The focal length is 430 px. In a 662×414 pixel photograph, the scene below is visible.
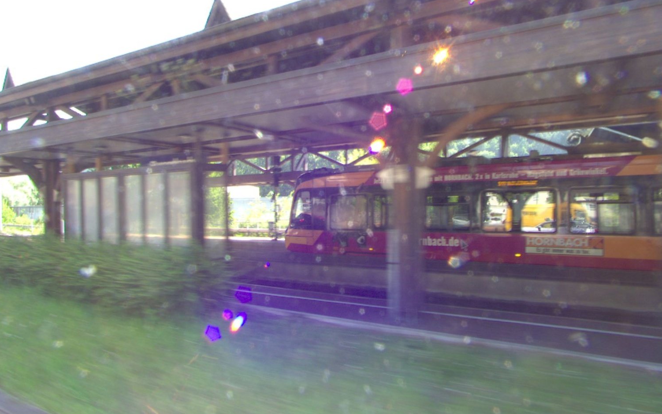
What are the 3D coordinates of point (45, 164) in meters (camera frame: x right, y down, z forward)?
(-7.70, -1.09, 11.22)

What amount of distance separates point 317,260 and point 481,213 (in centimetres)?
529

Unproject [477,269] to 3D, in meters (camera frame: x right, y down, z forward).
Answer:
(3.95, 1.62, 11.97)

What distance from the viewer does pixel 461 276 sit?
11.3m

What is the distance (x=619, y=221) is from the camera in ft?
39.3

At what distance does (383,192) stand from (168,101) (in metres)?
9.70

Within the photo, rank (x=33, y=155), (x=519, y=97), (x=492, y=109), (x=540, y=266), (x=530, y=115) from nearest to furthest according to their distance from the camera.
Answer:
(x=519, y=97), (x=492, y=109), (x=530, y=115), (x=33, y=155), (x=540, y=266)

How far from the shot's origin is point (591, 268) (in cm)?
1233

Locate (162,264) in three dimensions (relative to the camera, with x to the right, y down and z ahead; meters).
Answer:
(-2.18, 0.71, 5.47)

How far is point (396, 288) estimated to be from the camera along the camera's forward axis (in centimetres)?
1208

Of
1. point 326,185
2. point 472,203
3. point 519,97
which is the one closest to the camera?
point 519,97

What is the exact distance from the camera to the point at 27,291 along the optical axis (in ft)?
21.4

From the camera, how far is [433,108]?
6.22 metres

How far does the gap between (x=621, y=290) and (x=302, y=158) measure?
15.9m

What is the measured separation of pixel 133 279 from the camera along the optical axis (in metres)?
5.58

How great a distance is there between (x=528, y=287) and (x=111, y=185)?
31.2ft

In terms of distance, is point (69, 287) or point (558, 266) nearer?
point (69, 287)

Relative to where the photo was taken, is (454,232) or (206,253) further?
(454,232)

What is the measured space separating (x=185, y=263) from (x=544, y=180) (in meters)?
10.9

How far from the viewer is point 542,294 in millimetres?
10478

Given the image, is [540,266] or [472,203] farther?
[472,203]

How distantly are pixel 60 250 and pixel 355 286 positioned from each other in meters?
7.74

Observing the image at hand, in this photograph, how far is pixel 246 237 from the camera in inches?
925
